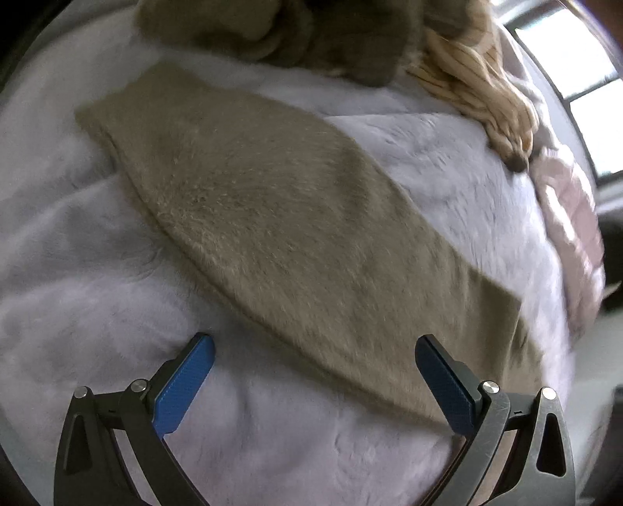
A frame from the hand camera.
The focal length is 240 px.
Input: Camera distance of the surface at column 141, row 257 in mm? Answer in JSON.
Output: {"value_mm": 78}
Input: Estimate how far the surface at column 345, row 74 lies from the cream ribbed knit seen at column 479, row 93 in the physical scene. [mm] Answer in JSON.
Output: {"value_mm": 246}
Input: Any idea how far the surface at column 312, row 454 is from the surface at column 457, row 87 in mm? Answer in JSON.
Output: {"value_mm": 439}
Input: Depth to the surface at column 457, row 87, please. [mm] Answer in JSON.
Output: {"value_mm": 230}
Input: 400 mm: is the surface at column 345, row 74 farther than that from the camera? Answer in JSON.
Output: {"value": false}
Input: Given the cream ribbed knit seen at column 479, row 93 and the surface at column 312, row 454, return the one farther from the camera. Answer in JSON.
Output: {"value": "cream ribbed knit seen at column 479, row 93"}
